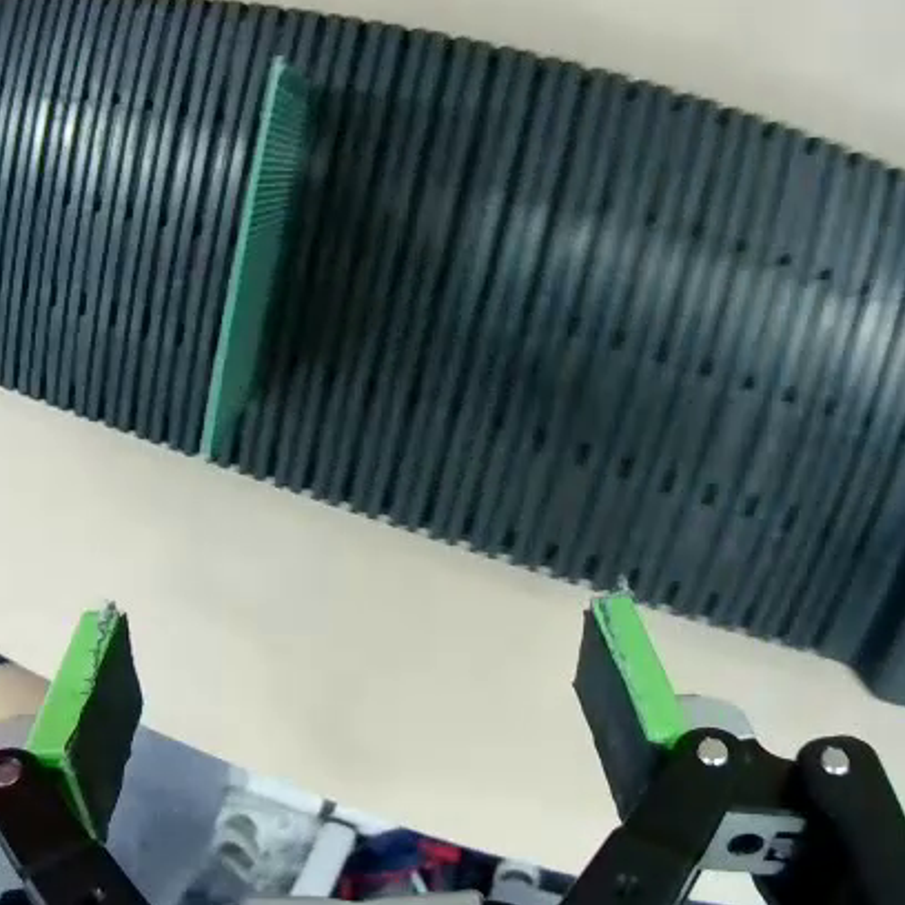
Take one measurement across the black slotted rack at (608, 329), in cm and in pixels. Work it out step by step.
Actual size ≈ 17.7 cm
Edge pixels: (381, 518), (534, 58)
Apparent size = √((534 − 381)² + (518 − 58)²) = 485 px
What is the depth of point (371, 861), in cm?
132.6
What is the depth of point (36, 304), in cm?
32.7
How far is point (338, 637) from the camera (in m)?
0.339
